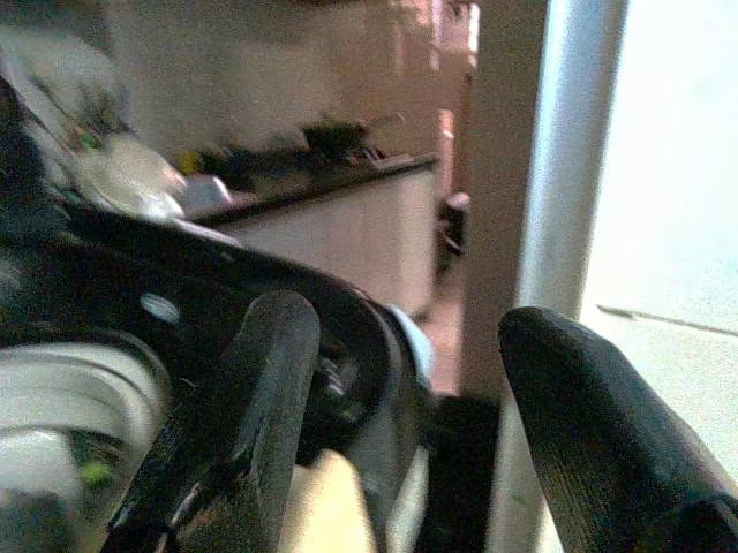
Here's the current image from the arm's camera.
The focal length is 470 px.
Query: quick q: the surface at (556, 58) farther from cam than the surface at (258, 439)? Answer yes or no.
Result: Yes.
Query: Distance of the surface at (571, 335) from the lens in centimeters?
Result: 8.2
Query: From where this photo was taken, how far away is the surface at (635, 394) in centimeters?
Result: 6.7
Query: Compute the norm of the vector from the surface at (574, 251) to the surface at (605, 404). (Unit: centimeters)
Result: 26.7
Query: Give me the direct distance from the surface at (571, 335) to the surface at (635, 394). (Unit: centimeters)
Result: 1.7
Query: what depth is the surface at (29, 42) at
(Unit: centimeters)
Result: 96.5
